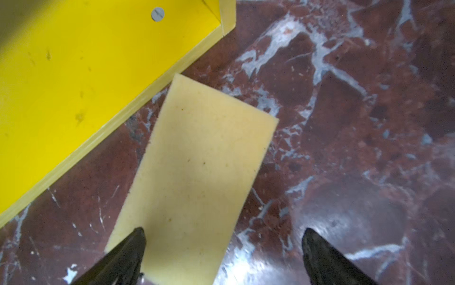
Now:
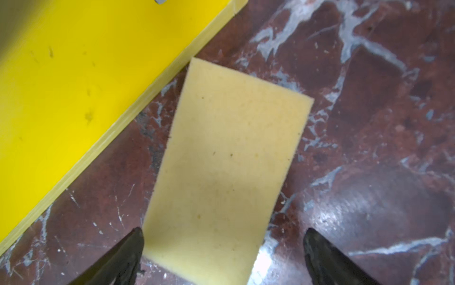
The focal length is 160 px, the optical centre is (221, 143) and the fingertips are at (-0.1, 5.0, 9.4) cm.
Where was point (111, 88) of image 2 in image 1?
[104, 92]
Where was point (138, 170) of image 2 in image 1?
[124, 172]
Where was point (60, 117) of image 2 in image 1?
[50, 117]
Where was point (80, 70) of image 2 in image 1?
[76, 73]
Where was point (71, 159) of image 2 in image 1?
[56, 158]
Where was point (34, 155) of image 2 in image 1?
[18, 152]
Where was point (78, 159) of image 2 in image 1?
[63, 158]
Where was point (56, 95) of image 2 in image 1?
[48, 95]
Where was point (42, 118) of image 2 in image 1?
[31, 116]
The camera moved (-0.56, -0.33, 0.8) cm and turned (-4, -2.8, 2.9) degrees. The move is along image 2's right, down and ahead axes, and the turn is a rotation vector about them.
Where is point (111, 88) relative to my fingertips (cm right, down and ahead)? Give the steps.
Same point in image 1: (104, 92)
Lens distortion: small
Without the rotation = (104, 92) rotated by (4, 2.8, -2.9) degrees = (110, 87)
Disparity in x = 110 − 111 = -1 px, too small to triangulate
Estimated depth ≈ 10.9 cm
Right of the camera ≈ -7.5 cm
Down from the camera ≈ -3.5 cm
From the fingertips = (right, down, depth) − fingertips = (-7.5, -3.5, 10.9) − (-0.1, 5.0, 9.4) = (-7.4, -8.5, 1.5) cm
Between the fingers? no
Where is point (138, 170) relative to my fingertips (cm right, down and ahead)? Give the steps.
Same point in image 1: (124, 172)
Lens distortion: small
Without the rotation = (124, 172) rotated by (4, 2.8, -2.9) degrees = (137, 164)
Disparity in y = 164 − 170 = -6 px, too small to triangulate
Estimated depth ≈ 12.1 cm
Right of the camera = (x − centre x) × depth / focal length = (138 − 221) × 12.1 / 160 = -6.3 cm
Down from the camera = (y − centre y) × depth / focal length = (170 − 143) × 12.1 / 160 = 2.0 cm
From the fingertips = (right, down, depth) − fingertips = (-6.3, 2.0, 12.1) − (-0.1, 5.0, 9.4) = (-6.2, -3.0, 2.7) cm
Between the fingers? no
